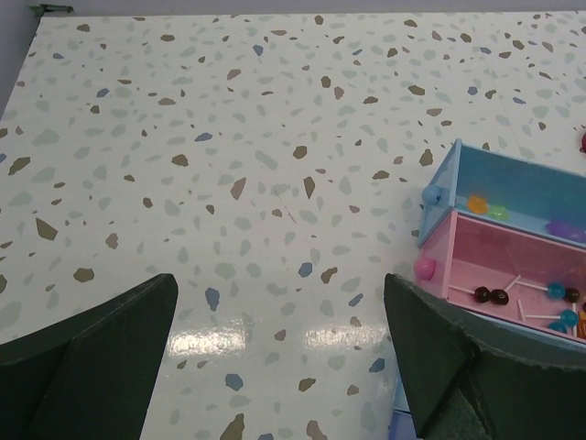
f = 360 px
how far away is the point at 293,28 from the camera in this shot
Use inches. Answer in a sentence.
The distance from the camera to the point at 293,28 is 19.1 in.
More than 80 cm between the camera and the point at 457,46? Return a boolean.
false
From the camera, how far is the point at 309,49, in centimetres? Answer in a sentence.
From the viewpoint of this photo, the point at 309,49 is 46.7 cm away.
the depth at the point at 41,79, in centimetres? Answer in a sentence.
From where the picture was taken, the point at 41,79 is about 43.5 cm away.
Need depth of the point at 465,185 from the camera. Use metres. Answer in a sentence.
The estimated depth of the point at 465,185 from the camera is 0.358 m.
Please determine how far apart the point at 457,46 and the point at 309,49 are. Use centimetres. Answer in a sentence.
The actual distance between the point at 457,46 and the point at 309,49 is close to 20.0 cm.
